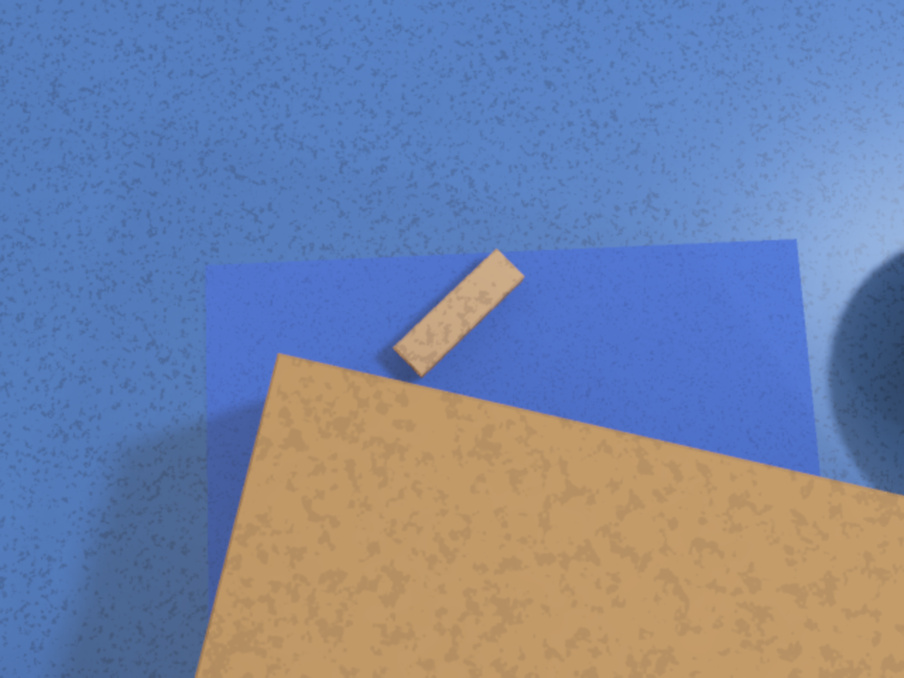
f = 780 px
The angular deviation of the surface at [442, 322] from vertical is 90 deg.
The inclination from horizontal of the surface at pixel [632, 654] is 0 deg.
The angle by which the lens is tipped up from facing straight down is 7 deg.
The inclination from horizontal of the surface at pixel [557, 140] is 0 deg.
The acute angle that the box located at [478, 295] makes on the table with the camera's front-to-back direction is 45 deg.
